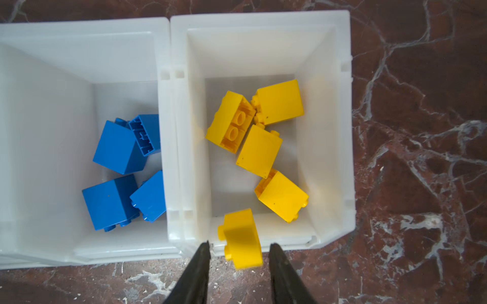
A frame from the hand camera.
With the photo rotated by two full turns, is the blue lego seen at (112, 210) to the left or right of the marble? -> left
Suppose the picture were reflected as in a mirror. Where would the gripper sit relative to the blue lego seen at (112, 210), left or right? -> left
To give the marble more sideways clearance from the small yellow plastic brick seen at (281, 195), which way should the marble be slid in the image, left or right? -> right
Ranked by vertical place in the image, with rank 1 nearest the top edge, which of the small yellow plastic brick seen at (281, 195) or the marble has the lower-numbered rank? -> the small yellow plastic brick
